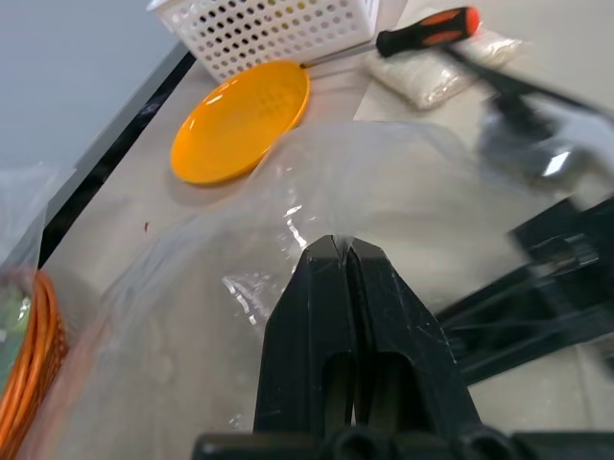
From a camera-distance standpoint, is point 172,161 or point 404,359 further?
point 172,161

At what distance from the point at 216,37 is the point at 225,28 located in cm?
1.9

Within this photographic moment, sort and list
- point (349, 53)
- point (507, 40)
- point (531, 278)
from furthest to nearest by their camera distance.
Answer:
point (349, 53)
point (507, 40)
point (531, 278)

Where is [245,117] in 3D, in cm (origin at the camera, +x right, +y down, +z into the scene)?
(-7.3, -13.4, 44.3)

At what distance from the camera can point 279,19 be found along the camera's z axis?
0.41 m

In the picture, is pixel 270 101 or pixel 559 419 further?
pixel 270 101

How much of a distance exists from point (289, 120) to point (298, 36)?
10.8cm

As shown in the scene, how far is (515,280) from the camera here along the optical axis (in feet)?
0.43

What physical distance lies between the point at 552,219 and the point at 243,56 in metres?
0.42

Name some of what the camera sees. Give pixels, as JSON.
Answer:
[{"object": "clear plastic bag", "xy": [384, 183]}]

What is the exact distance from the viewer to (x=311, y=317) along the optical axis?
0.214 ft

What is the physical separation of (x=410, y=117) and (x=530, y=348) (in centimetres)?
23.9

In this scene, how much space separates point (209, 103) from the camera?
46.6 centimetres

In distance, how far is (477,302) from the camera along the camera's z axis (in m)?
0.13

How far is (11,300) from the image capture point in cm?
33.7

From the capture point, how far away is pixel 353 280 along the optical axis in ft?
0.24

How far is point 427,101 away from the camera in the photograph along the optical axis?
304mm

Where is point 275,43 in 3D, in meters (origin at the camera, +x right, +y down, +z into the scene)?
(-0.036, -0.216, 0.432)
